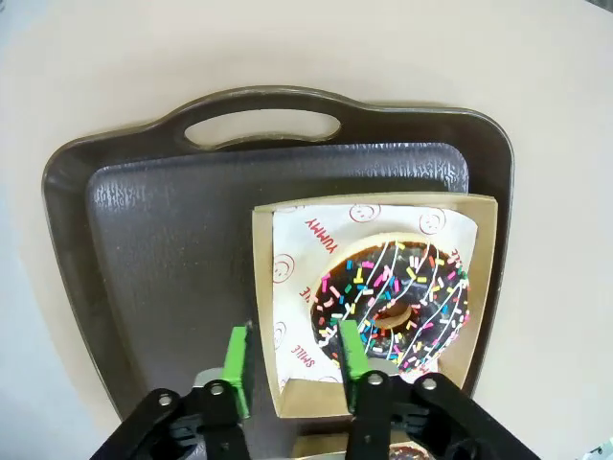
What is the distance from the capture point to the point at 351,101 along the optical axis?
0.525 ft

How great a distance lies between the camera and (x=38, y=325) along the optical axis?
0.760ft

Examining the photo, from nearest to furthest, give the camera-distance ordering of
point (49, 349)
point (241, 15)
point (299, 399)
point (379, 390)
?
point (379, 390) < point (241, 15) < point (299, 399) < point (49, 349)

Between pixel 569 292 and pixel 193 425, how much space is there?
0.960 feet

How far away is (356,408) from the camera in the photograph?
0.085 metres

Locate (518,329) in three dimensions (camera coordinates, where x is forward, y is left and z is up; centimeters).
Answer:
(24.0, -17.4, -7.8)

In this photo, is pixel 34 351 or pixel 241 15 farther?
pixel 34 351

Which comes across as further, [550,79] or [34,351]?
[34,351]

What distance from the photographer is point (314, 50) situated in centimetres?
17.6

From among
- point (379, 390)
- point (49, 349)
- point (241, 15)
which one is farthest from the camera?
point (49, 349)

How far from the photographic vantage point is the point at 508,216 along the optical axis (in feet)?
0.590

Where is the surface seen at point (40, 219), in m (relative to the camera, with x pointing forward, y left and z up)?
(0.203, 0.196, 0.011)

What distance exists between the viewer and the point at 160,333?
0.746ft

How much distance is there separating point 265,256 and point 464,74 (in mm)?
160

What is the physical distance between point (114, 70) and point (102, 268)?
5.21 inches

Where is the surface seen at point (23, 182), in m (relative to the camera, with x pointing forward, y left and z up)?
(0.194, 0.209, 0.038)

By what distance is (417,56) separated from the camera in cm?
17.7

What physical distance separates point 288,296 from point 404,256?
66mm

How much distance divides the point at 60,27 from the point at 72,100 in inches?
2.25

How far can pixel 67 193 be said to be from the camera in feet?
0.607

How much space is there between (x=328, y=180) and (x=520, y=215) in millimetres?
138

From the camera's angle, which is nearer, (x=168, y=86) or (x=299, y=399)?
(x=168, y=86)

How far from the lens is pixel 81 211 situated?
0.196m
